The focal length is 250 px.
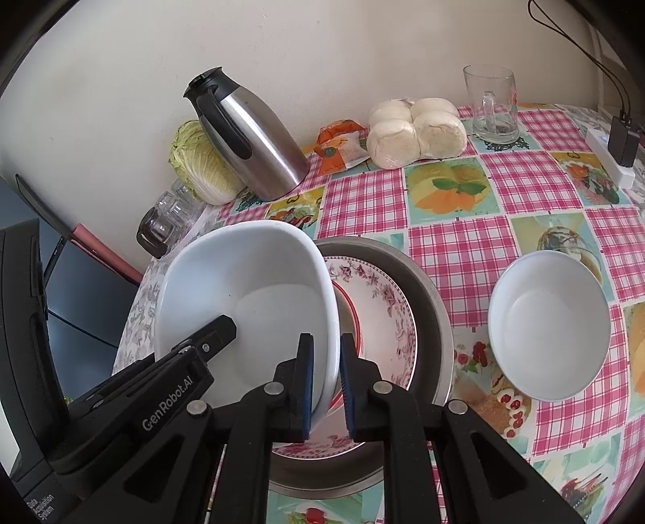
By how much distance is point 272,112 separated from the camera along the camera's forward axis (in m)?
0.360

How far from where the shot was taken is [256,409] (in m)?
0.066

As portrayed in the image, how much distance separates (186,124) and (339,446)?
1.857 feet

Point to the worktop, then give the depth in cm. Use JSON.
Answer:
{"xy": [455, 210], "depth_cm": 25.4}

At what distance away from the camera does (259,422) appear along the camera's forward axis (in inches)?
2.39

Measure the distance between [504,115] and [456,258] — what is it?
0.242 meters

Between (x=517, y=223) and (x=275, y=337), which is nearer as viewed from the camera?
(x=275, y=337)

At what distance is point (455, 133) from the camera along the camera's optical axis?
0.253m

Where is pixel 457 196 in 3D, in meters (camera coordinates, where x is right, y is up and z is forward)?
(0.167, 0.098, 0.259)

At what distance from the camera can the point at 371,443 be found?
13.4 centimetres

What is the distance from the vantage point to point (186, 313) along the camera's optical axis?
0.142m

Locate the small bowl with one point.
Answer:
(548,327)

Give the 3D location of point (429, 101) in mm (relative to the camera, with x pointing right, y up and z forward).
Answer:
(159, 259, 271)

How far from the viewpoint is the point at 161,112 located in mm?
449

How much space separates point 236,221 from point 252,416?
0.470 m

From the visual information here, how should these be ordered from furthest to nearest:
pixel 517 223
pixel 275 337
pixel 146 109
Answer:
pixel 146 109 > pixel 517 223 > pixel 275 337

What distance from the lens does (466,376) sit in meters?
0.172

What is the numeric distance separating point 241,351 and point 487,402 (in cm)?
20.2

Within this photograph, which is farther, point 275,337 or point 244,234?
point 275,337
